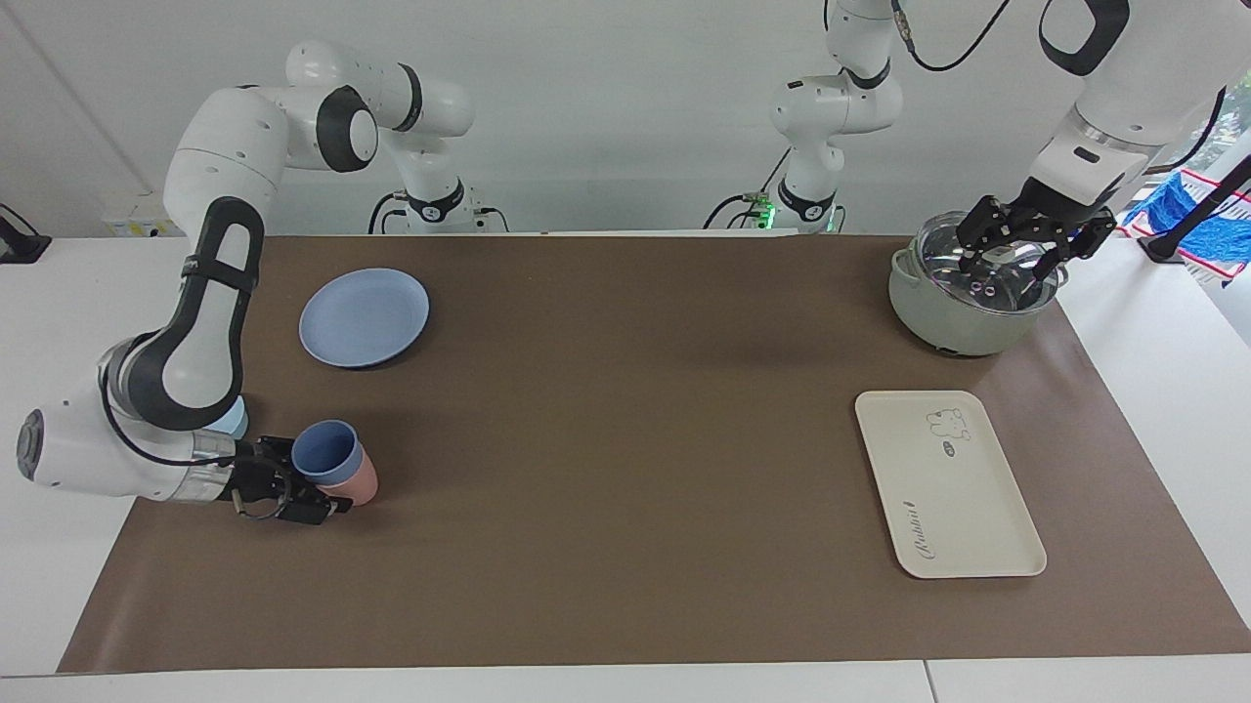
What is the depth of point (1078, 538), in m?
0.90
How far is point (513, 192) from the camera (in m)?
1.93
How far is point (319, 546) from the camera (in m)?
0.87
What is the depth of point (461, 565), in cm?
85.7
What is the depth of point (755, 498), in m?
0.92
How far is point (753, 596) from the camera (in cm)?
83.9
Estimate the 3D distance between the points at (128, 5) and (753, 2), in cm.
148.7
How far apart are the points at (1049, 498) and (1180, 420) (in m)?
0.32
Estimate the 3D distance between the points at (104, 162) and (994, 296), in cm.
229.5
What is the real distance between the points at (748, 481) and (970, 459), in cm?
36.2
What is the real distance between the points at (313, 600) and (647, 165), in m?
1.47
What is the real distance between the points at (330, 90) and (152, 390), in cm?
46.3
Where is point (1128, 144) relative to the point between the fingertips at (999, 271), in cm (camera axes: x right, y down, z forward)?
-0.8, -8.8, -19.8
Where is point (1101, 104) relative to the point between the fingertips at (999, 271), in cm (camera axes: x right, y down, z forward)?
-2.9, -12.5, -19.5
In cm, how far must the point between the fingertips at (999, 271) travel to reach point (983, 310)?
27.2
